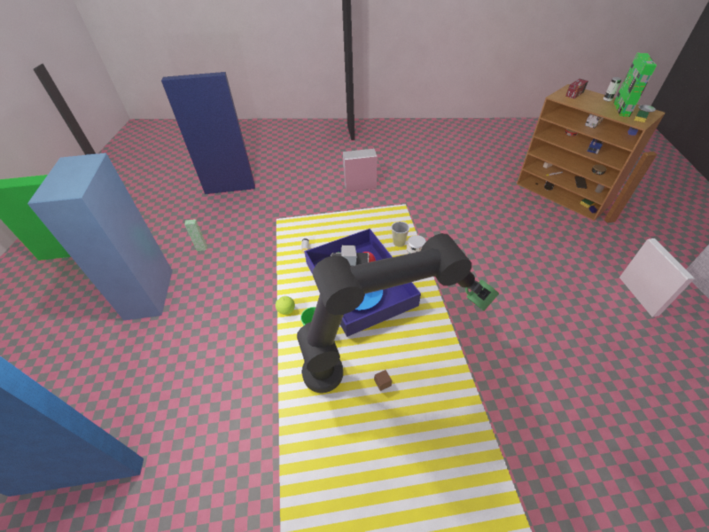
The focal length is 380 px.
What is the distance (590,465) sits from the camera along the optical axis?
164.8 cm

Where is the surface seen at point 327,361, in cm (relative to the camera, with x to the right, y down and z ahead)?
(-7.8, 27.4, 109.4)

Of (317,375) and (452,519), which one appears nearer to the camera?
(452,519)

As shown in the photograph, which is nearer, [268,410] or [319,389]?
[319,389]

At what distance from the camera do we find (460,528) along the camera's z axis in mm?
958

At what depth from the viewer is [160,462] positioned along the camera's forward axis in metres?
1.703

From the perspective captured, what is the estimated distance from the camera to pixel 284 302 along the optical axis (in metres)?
1.377

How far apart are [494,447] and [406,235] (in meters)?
0.845

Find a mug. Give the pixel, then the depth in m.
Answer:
[478, 299], 1.235 m

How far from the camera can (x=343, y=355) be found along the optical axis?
1298mm

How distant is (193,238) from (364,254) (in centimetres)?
152.0

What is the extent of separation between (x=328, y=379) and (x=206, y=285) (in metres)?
1.491

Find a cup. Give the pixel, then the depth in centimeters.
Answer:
(397, 237), 159.8 centimeters

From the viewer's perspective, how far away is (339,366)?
1231 millimetres

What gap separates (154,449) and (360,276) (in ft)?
4.813

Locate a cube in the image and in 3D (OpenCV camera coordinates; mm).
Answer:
[383, 379], at (90, 355, 1189)

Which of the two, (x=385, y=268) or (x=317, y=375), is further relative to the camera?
(x=317, y=375)

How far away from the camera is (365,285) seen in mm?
950

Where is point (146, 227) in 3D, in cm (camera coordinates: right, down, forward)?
(-119.8, -22.2, 219.7)

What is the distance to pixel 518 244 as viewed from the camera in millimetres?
2577
